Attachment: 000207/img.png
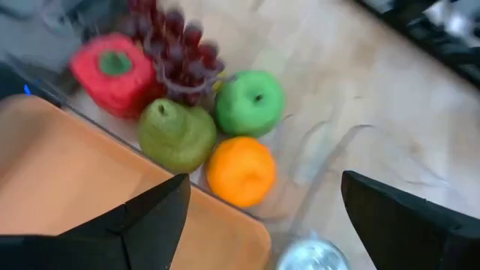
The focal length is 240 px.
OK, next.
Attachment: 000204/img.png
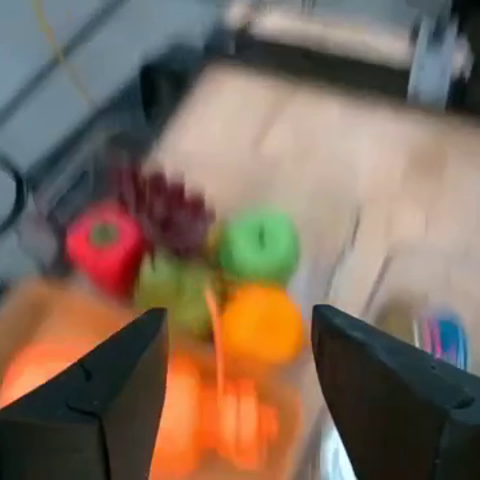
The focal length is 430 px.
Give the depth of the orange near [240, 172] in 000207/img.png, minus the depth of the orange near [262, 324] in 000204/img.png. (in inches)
-4.3 inches

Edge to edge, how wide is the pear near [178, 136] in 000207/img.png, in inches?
approximately 2.8 inches

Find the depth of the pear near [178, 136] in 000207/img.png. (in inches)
approximately 8.3 inches

